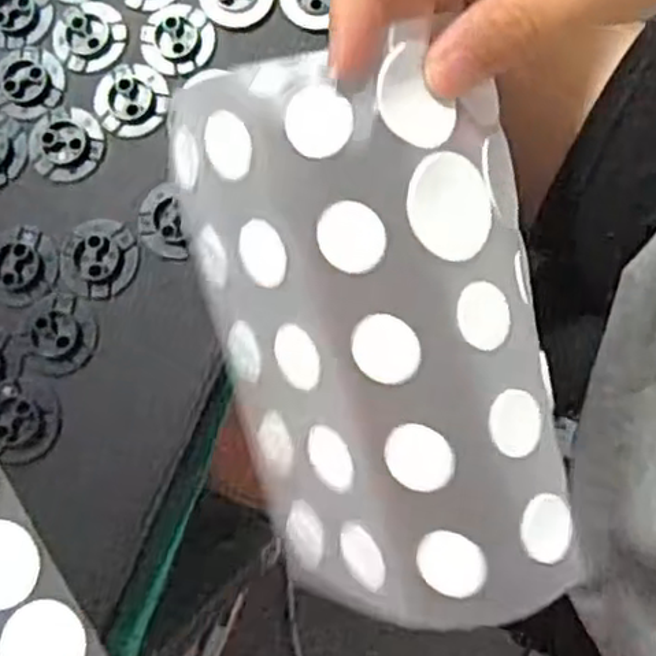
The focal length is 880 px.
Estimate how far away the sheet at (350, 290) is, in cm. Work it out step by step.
Opposite edges: (314, 53), (454, 630)
Actual size ~ 17.1 cm
Size in the image = sqrt((454 - 314)**2 + (630 - 53)**2) = 594 px
Distance from the camera = focal length * actual size / size in the image = 880 * 17.1 / 594 = 25.3 cm
